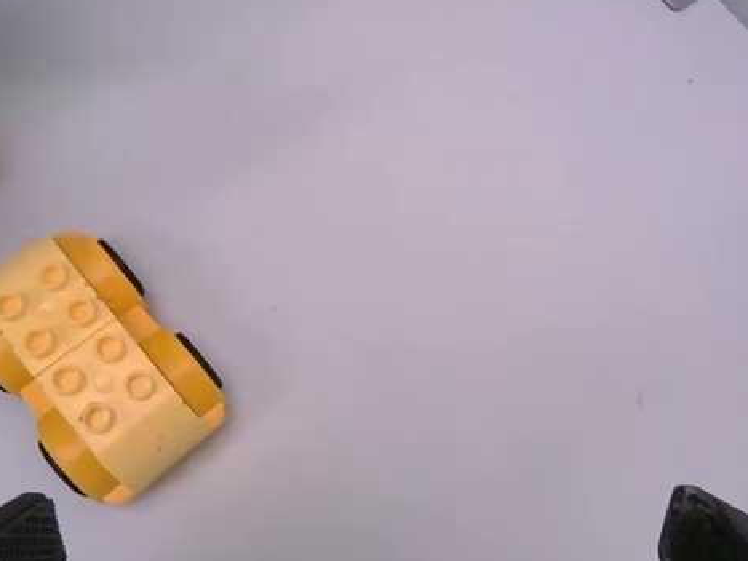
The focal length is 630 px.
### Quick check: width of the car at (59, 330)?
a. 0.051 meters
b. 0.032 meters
a

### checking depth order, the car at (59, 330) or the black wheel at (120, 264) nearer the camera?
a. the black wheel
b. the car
b

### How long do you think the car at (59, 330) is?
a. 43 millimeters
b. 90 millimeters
b

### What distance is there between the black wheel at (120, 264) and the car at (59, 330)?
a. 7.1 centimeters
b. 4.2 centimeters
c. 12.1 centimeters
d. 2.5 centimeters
b

